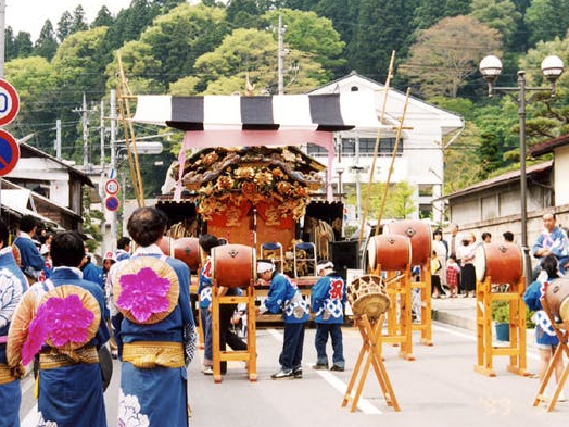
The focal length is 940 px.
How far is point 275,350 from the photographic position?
1605 cm

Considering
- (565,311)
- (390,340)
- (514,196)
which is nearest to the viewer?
(565,311)

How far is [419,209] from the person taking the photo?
205ft

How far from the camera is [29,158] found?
45762 millimetres

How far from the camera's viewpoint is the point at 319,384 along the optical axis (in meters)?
12.1

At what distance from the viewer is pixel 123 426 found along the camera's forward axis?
6.63 meters

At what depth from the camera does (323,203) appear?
22.1 meters

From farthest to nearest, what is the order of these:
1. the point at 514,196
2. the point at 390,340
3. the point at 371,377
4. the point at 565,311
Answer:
the point at 514,196 > the point at 390,340 > the point at 371,377 > the point at 565,311

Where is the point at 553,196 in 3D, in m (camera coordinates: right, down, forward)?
(8.31, -0.54, 28.85)

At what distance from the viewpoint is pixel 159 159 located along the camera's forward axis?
76426 mm

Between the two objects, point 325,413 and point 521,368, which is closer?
point 325,413

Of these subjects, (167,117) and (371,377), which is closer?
(371,377)

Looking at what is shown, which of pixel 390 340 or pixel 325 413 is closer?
pixel 325 413

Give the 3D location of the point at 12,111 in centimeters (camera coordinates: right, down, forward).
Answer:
(-340, -127, 1169)

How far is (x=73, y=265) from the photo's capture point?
6465mm

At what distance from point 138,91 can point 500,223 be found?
45860mm

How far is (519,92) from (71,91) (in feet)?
200

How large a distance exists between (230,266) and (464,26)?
218 ft

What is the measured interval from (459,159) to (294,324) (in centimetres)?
4862

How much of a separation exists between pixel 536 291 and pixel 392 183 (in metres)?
48.1

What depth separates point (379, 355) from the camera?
401 inches

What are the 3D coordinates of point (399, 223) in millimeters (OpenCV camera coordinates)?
(1993, 170, 16253)

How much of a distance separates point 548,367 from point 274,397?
10.4ft
